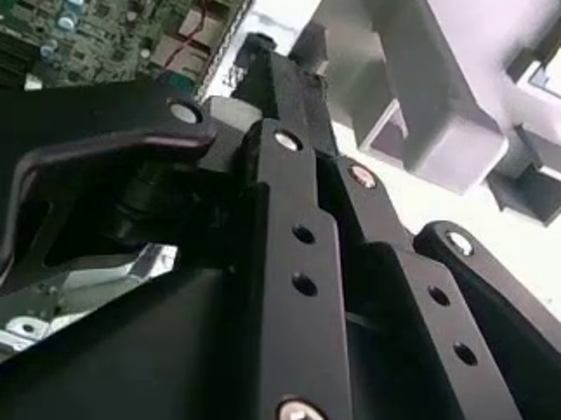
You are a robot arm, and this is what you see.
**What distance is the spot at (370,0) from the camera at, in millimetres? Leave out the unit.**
356

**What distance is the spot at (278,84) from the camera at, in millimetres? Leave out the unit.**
148

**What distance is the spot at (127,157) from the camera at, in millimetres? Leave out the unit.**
99

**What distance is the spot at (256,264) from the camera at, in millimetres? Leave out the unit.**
85

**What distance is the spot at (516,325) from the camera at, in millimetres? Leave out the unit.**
107

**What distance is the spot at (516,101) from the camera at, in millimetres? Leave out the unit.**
396

